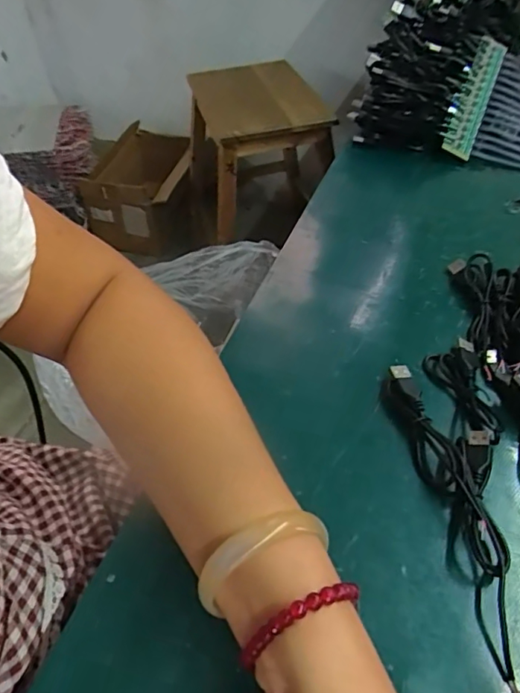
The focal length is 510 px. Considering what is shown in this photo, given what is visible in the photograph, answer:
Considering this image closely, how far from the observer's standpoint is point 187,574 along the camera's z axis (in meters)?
0.27

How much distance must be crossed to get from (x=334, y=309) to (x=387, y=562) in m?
0.19

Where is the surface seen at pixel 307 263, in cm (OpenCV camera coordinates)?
(4.0, -7.1, 43.1)

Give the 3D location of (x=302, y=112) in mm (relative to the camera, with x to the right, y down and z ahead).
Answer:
(93, -518, 1111)

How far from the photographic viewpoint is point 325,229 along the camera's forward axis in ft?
1.56

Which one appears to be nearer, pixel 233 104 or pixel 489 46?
pixel 489 46

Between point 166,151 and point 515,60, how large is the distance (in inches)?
47.65

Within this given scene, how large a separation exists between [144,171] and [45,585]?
1539 mm

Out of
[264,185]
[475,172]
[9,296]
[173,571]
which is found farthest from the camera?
[264,185]

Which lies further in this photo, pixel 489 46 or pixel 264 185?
pixel 264 185

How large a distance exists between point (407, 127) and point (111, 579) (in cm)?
49.7

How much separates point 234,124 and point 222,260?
650 mm

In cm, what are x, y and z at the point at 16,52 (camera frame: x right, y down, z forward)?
(-75.4, -90.9, 153.1)

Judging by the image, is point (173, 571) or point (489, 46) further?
point (489, 46)

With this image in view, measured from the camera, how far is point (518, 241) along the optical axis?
0.46 meters

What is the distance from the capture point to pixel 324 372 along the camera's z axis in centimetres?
36.6

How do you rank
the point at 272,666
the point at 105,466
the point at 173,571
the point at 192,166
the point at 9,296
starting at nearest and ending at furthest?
1. the point at 272,666
2. the point at 9,296
3. the point at 173,571
4. the point at 105,466
5. the point at 192,166

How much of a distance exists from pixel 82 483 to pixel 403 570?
283 millimetres

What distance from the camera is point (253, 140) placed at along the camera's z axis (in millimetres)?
1011

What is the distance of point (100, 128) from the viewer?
1.67 meters

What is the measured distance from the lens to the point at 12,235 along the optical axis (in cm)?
23.0

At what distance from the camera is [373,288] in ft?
1.34

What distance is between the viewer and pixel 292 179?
1.48 meters
